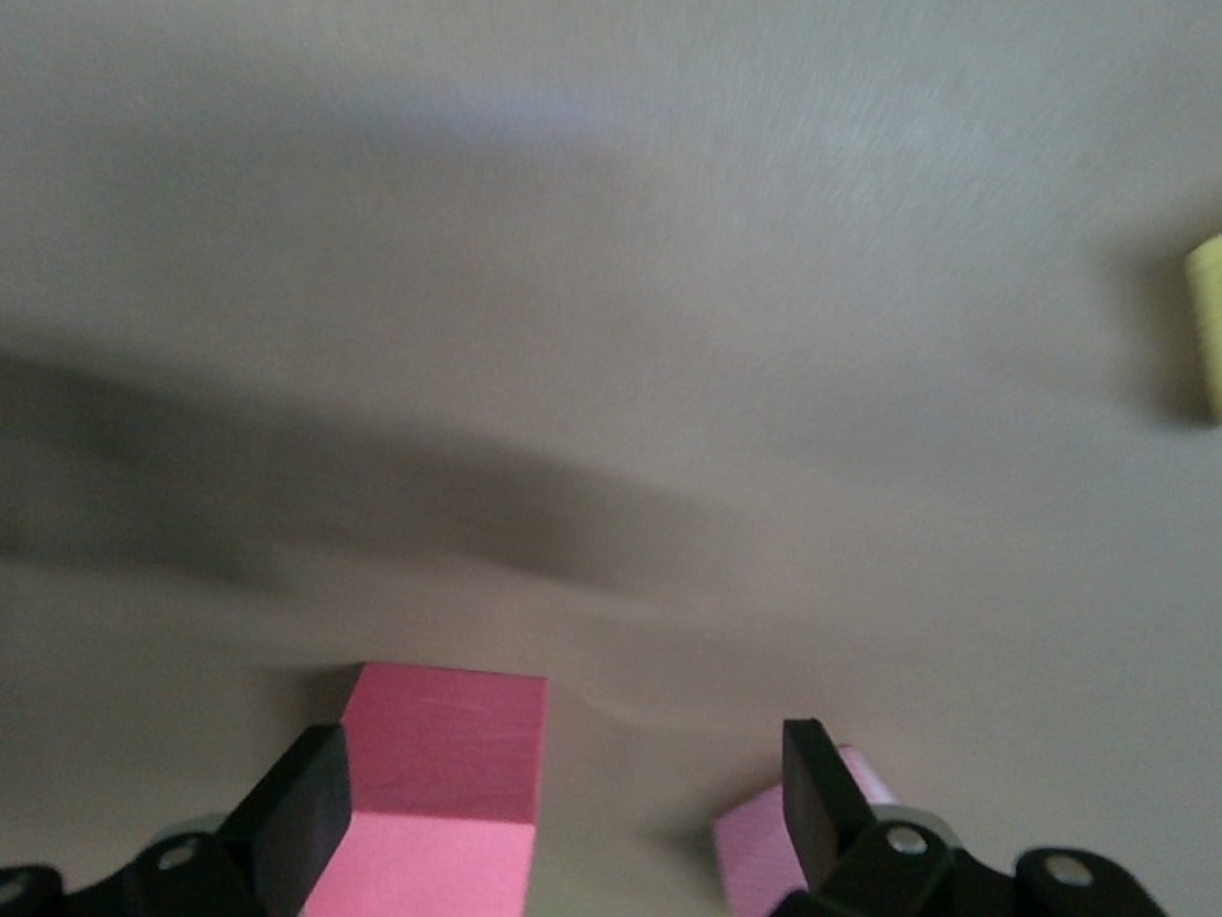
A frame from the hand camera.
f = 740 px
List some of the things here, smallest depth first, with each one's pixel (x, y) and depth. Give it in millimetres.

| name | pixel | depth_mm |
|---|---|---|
| pink block | [445, 767] | 201 |
| pink block | [758, 864] | 240 |

